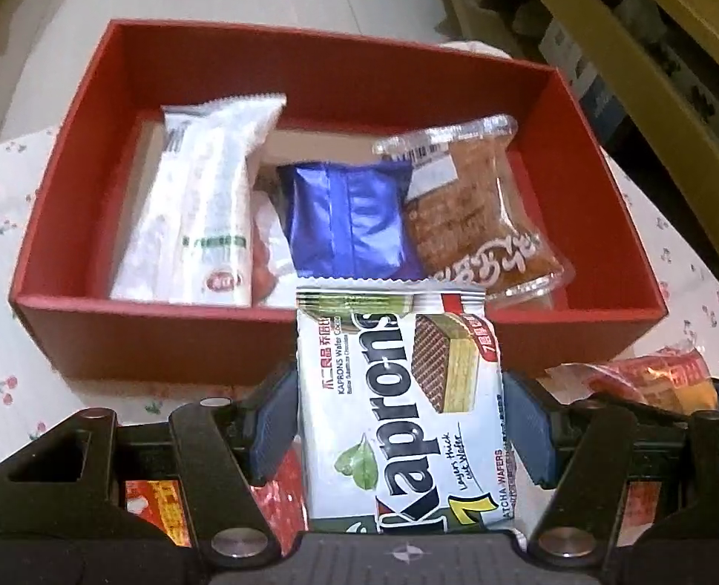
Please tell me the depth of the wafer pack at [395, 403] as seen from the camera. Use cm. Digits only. 14.4
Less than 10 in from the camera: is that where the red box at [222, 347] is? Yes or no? yes
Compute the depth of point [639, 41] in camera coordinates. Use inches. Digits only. 18.4
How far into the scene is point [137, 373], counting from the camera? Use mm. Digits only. 232
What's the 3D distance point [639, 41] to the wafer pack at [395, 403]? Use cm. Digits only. 50.8
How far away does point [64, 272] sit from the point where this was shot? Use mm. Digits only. 222
